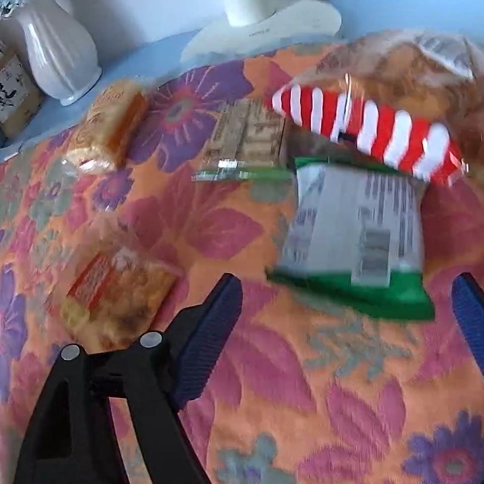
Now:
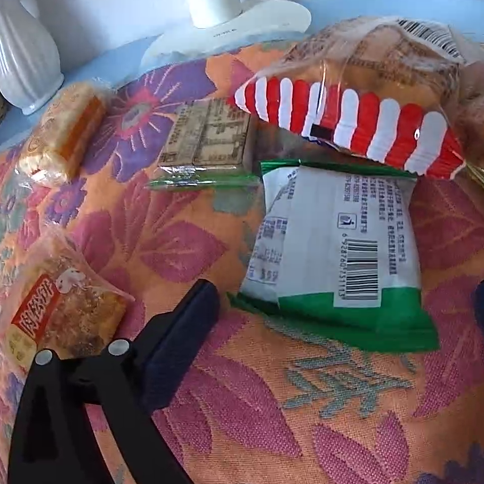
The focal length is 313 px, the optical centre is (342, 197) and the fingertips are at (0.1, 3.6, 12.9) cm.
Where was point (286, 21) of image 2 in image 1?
[317, 23]
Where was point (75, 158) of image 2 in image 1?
[121, 149]
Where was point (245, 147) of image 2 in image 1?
[281, 145]
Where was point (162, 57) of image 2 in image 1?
[201, 57]
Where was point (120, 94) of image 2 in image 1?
[162, 90]
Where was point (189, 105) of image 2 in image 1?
[230, 105]
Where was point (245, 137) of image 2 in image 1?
[281, 137]
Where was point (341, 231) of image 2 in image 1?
[361, 222]
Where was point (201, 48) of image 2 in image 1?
[238, 47]
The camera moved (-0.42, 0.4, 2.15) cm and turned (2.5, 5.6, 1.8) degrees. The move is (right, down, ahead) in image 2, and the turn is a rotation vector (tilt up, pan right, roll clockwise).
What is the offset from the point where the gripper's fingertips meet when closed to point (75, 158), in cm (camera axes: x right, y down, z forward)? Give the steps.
Match in image 1: (121, 149)
Lens distortion: too large to triangulate
Depth: about 14.5 cm
Right of the camera: about -17.2 cm
Down from the camera: about -2.5 cm
From the fingertips = (right, down, depth) - fingertips = (-17.2, -2.5, 14.5) - (0.1, 3.6, 12.9) = (-17.3, -6.1, 1.6) cm
If I closed now, would that point be between the fingertips? no
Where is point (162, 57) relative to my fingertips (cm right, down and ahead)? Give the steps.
Match in image 1: (201, 57)
Lens distortion: too large to triangulate
Depth: about 18.9 cm
Right of the camera: about -13.5 cm
Down from the camera: about -10.4 cm
From the fingertips = (right, down, depth) - fingertips = (-13.5, -10.4, 18.9) - (0.1, 3.6, 12.9) = (-13.6, -14.0, 6.0) cm
If I closed now, would that point be between the fingertips? no
